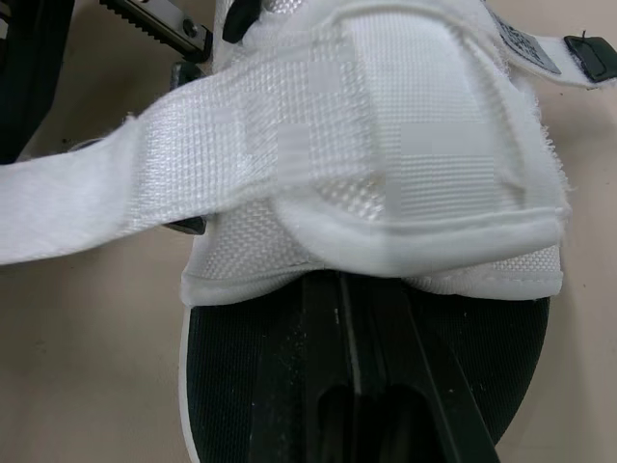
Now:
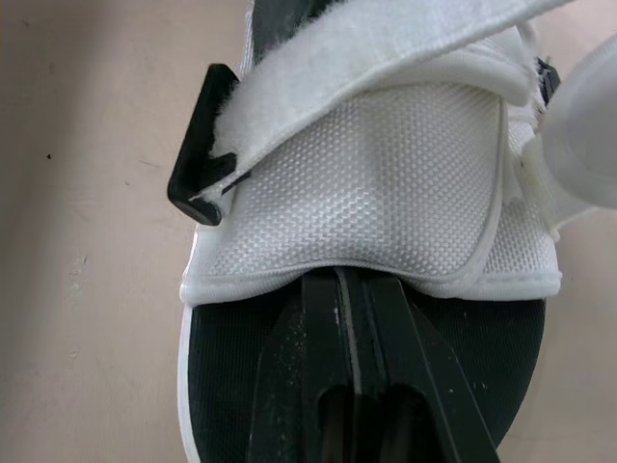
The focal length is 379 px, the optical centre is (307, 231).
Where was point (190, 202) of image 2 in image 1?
moved
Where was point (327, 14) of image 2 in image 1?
moved
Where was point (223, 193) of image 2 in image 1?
moved
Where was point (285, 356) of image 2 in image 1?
on the gripper
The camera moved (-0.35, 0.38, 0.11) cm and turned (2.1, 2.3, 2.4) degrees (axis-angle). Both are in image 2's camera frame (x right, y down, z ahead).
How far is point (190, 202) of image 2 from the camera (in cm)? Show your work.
Match in image 1: it moved, so can't triangulate
Depth by eye ≈ 7.2 cm
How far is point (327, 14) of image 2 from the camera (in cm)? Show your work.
Match in image 1: it moved, so can't triangulate
Depth by eye ≈ 6.4 cm
